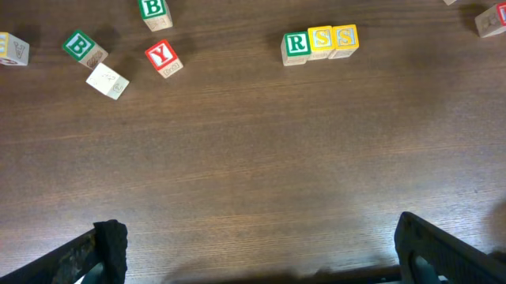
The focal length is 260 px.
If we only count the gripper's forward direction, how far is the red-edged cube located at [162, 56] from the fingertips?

25.2 cm.

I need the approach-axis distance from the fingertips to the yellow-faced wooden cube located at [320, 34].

27.1 cm.

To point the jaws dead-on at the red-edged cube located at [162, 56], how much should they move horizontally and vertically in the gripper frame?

Left: 11.0 cm; up: 3.0 cm.

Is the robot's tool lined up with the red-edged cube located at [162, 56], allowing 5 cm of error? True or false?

False.

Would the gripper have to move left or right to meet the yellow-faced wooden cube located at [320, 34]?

Right.

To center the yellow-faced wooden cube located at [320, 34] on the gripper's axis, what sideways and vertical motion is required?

Right: 8.2 cm; up: 5.3 cm.

